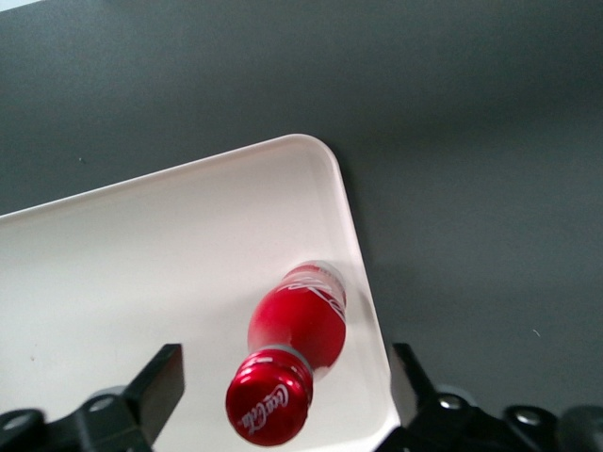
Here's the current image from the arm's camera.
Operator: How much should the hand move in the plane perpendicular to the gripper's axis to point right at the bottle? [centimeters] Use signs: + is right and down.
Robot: [0.6, -1.0]
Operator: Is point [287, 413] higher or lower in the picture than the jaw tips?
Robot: lower
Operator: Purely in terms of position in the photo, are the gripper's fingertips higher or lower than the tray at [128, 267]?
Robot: lower
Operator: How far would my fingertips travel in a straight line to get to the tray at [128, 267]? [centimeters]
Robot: 21.4
